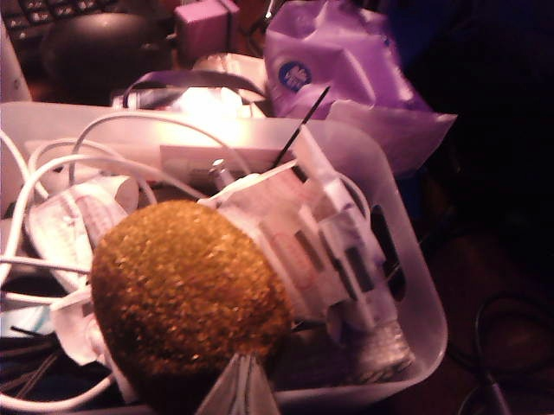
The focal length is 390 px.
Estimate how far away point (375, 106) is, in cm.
24.5
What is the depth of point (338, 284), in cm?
14.9
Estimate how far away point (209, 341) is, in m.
0.112
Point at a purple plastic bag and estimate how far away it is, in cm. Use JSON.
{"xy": [333, 43], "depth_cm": 28.2}
